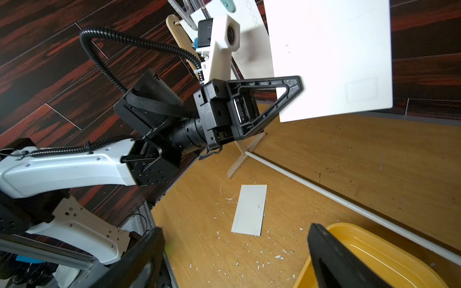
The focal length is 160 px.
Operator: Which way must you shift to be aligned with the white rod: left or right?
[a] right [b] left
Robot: a
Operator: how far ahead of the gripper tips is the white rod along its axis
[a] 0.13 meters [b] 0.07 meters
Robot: a
